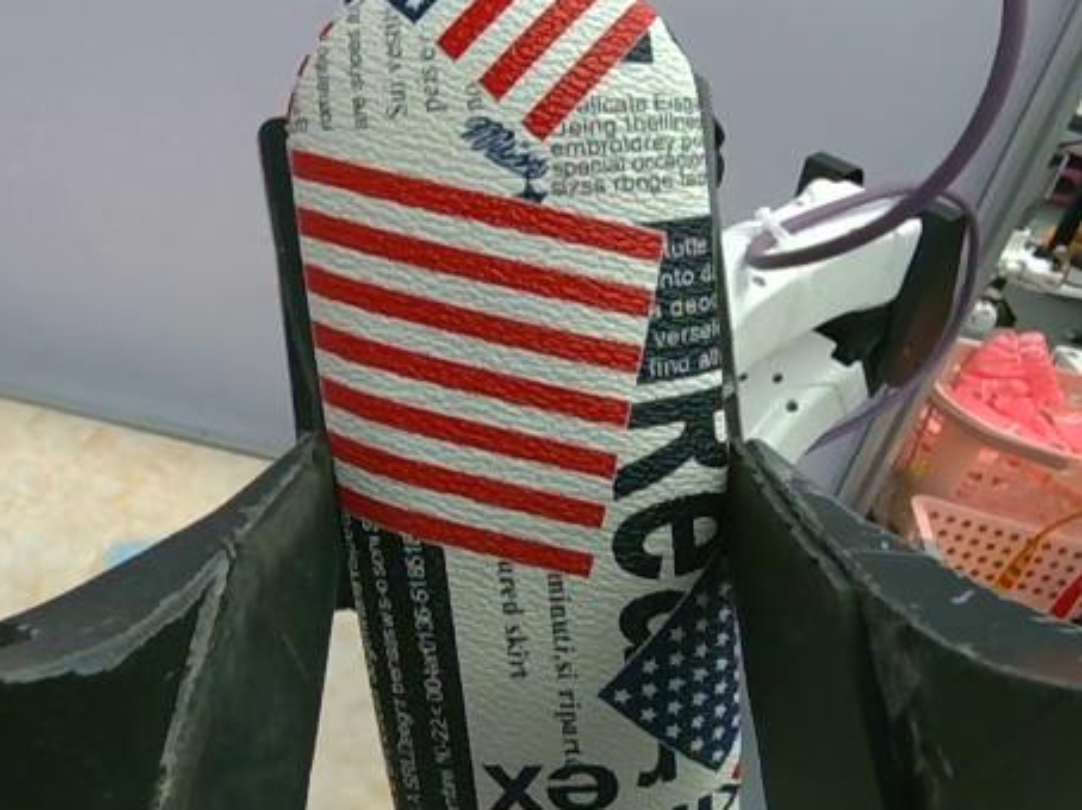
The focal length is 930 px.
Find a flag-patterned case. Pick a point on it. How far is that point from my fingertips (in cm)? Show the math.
Where the fingertips would meet: pixel (539, 462), depth ≈ 14.9 cm
Flag-patterned case: pixel (504, 196), depth ≈ 12.3 cm
Forward = object depth − fingertip depth = 12.3 − 14.9 = -2.6 cm
Right of the fingertips ≈ -0.5 cm
Down from the fingertips ≈ -3.8 cm
Total distance = √(forward² + right² + down²) = √((-2.6)² + (-0.5)² + (-3.8)²) = 4.6 cm
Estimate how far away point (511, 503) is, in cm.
13.2
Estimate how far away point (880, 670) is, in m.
0.08
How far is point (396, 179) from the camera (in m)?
0.12
